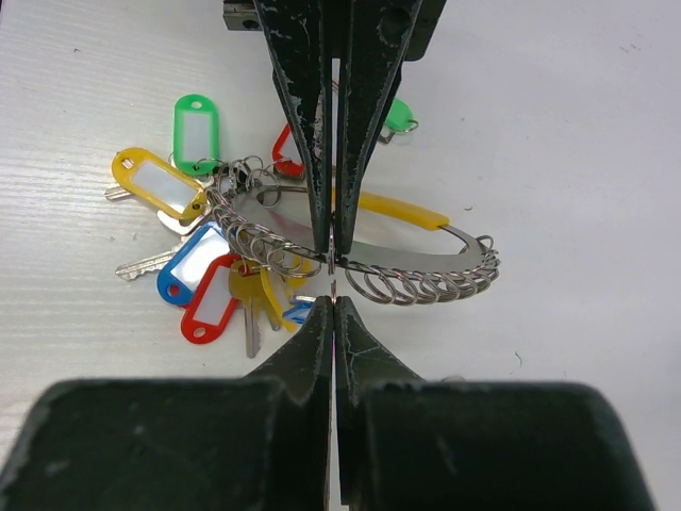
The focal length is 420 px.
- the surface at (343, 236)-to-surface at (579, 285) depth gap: 16 cm.
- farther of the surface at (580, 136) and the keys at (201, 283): The surface at (580, 136).
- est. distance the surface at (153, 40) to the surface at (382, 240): 17 cm.
